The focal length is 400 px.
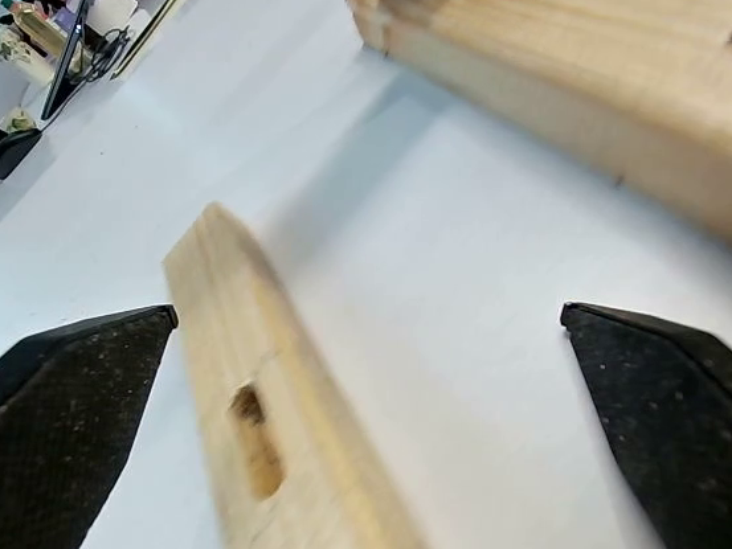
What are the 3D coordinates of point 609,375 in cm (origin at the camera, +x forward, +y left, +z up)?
(7.6, -4.5, -1.9)

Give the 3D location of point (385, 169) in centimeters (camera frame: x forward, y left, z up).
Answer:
(16.2, -0.8, 4.2)

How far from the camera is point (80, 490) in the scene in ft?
0.20

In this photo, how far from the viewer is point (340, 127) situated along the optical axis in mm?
196

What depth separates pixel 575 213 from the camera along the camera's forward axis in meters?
0.11

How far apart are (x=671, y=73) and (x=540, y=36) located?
0.04 meters

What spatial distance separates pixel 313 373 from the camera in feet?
0.38

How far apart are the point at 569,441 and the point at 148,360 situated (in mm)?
91

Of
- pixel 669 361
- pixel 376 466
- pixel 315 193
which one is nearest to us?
pixel 669 361

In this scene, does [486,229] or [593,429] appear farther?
[486,229]

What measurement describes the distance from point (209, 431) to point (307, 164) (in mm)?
128

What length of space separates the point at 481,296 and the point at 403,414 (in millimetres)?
39

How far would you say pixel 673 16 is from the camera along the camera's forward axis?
10.1cm

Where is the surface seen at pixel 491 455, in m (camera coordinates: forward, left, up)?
(0.089, -0.028, -0.040)

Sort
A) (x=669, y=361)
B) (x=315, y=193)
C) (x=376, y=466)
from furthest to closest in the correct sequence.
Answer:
(x=315, y=193), (x=376, y=466), (x=669, y=361)

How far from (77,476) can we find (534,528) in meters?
0.08

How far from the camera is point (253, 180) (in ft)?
0.70

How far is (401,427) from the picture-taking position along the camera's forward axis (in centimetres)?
10.1

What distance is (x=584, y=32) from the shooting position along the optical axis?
11.4cm

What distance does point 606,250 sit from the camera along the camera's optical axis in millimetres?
104

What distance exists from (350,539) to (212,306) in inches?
3.85

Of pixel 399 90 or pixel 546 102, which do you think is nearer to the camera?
pixel 546 102

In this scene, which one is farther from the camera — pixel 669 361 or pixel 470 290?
pixel 470 290
